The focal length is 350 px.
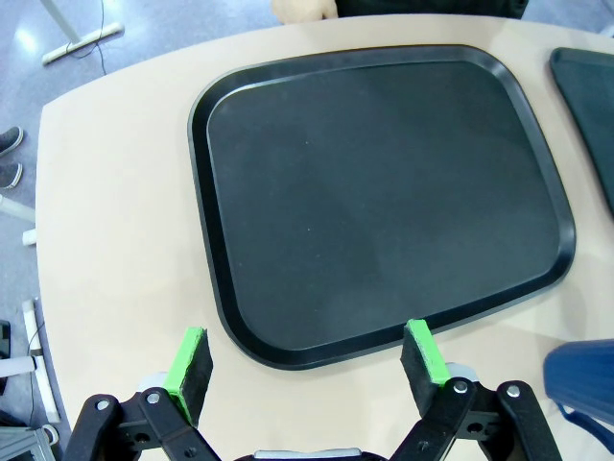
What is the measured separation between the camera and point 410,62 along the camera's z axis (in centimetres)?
31.5

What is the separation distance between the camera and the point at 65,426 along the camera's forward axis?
3.268 feet

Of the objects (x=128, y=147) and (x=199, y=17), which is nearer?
(x=128, y=147)

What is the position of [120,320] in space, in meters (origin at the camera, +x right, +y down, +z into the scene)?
(-0.159, 0.072, 0.264)

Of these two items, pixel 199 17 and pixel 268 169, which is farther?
pixel 199 17

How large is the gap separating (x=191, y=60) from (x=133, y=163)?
0.406ft

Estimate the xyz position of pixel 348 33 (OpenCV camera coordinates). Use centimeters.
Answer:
(4.6, -21.7, 32.6)

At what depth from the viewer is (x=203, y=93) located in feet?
0.940

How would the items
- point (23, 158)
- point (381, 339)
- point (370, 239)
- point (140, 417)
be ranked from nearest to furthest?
point (140, 417), point (381, 339), point (370, 239), point (23, 158)

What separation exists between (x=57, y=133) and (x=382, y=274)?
1.178ft

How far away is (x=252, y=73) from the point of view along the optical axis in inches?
11.76

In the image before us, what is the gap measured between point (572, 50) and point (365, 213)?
1.353ft

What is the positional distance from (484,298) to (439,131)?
158 millimetres

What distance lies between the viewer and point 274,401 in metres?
0.256

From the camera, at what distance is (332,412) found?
0.256m

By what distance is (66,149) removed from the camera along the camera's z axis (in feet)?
0.954

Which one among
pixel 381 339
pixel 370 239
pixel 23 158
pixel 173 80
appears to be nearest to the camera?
pixel 381 339

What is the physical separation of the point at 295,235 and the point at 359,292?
0.224 feet

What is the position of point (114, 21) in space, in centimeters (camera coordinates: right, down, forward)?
(-99.2, -111.5, 136.0)

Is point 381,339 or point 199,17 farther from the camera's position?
point 199,17

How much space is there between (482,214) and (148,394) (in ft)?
0.963

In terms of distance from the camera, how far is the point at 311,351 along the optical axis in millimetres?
261

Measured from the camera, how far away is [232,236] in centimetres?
27.7
